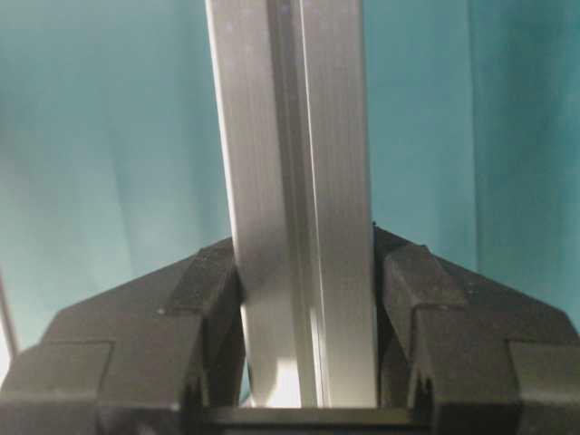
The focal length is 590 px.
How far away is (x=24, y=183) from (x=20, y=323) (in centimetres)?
13.2

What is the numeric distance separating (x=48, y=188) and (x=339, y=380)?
18.33 inches

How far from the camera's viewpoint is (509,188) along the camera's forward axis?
0.505m

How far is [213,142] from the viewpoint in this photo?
52.4cm

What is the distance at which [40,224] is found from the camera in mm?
536

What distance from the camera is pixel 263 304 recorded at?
0.122 metres

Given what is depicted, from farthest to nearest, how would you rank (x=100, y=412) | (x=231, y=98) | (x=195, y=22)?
(x=195, y=22) → (x=231, y=98) → (x=100, y=412)

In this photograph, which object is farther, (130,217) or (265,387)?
(130,217)

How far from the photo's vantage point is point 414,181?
1.757 feet

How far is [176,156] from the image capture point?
0.525m

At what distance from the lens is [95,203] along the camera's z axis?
20.96 inches

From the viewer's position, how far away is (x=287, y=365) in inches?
4.99

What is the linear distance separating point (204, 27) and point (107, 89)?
10.0cm

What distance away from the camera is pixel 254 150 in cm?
11.2

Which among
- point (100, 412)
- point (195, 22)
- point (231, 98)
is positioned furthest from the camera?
point (195, 22)

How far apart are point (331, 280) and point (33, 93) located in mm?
470

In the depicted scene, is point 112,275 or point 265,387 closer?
point 265,387

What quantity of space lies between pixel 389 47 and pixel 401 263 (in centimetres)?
43.7

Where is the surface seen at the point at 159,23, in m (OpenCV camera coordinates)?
(-0.108, -0.172, 0.500)

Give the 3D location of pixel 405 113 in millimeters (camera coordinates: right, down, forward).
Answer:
(106, -100, 523)

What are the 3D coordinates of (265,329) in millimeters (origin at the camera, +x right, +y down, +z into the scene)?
(-4, 22, 124)

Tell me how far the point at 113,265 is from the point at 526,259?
1.201ft
